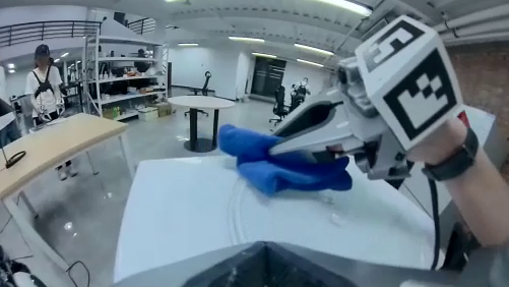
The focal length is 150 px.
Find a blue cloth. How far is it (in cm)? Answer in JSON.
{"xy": [273, 175], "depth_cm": 16.5}
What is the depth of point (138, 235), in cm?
11.8
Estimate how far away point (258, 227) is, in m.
0.14
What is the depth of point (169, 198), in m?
0.15
